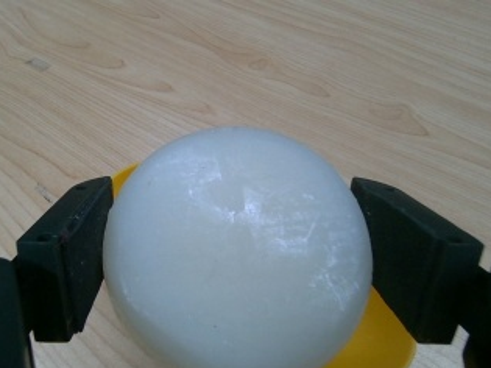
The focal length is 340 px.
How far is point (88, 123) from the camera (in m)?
0.238
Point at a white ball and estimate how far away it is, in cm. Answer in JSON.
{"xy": [237, 258], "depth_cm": 7.3}
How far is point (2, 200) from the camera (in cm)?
21.1
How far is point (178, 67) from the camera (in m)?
0.262
